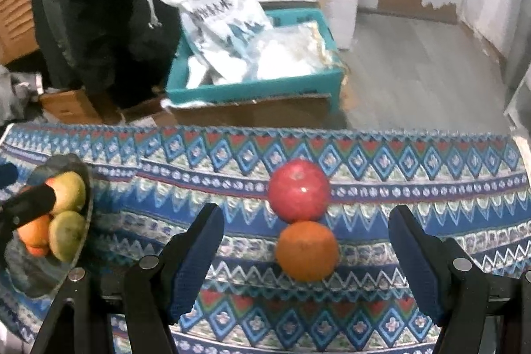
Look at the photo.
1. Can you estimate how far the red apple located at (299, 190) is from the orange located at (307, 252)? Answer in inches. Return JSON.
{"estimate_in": 2.5}
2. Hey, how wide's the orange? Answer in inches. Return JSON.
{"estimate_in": 2.5}
